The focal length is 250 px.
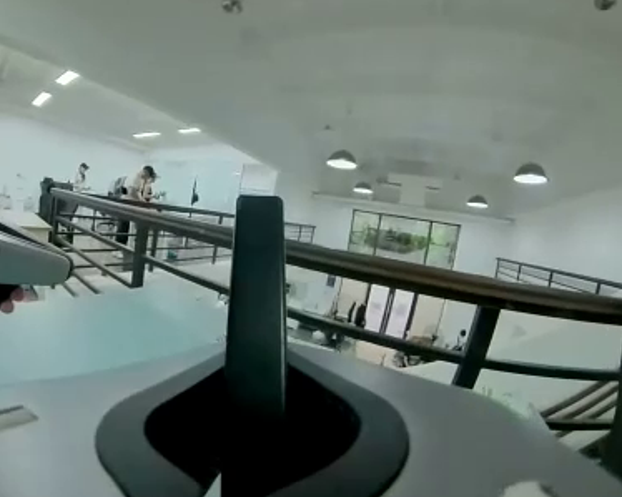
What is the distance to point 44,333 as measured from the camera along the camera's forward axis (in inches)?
13.52

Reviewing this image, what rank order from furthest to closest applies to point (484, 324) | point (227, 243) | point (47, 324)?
point (227, 243), point (484, 324), point (47, 324)

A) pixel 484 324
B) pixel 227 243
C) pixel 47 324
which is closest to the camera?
pixel 47 324

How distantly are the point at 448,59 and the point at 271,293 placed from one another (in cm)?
420.2

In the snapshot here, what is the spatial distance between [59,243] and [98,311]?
1.710m

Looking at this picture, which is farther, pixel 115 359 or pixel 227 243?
pixel 227 243

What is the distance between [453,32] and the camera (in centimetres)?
232.7

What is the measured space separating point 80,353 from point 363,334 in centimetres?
71.9

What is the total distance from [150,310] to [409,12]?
370.1 cm

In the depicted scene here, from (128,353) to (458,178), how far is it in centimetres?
672.0

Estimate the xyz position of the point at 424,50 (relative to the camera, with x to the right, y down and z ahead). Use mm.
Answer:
(1661, -2575, 2718)

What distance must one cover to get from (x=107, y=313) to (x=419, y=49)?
411.5cm

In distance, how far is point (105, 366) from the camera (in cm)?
35.6

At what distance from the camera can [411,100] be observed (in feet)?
12.358

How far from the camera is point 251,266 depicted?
3.29 inches

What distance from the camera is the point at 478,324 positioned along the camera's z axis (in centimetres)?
65.2

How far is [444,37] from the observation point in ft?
7.973

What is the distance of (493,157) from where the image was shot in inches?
187.23

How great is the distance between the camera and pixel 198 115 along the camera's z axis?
118.14 inches

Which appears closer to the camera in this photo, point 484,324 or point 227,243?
point 484,324

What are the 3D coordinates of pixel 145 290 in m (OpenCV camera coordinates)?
(-0.567, 0.160, 0.753)

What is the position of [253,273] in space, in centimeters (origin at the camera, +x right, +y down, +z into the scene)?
(-1.9, 0.9, 8.3)
